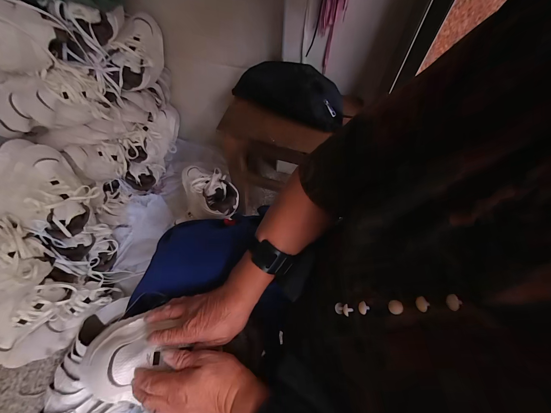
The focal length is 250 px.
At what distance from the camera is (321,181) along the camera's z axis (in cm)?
31.5

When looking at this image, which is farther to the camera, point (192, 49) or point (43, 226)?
point (192, 49)

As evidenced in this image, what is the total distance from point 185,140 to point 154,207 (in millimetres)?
380

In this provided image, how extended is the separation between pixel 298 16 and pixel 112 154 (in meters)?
0.622

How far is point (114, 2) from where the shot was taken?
530mm

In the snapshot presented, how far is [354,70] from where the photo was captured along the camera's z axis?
619 millimetres

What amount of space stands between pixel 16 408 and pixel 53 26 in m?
0.929

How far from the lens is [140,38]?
678 millimetres

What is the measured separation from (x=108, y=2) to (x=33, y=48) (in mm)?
177

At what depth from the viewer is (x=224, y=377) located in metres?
0.296

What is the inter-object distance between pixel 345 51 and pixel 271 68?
17.8 centimetres

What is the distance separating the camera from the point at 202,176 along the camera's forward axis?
2.611 ft

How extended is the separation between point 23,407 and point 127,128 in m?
0.788

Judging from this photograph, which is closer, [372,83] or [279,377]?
[279,377]

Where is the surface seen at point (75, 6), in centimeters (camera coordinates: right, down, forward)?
(-44.5, -44.6, 56.5)

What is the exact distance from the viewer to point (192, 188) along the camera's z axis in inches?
29.09

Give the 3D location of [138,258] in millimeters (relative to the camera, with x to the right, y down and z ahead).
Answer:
(-449, 170, 834)

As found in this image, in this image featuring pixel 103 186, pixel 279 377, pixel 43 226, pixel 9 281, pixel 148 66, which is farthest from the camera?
pixel 103 186

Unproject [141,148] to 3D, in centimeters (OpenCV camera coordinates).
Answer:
(-43.2, -18.7, 82.0)

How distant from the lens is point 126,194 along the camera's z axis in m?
0.881

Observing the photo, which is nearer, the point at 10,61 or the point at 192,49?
the point at 10,61

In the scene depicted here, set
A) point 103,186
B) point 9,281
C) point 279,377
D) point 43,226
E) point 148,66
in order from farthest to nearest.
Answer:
point 103,186 > point 148,66 > point 43,226 > point 9,281 > point 279,377

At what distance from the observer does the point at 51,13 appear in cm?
55.6
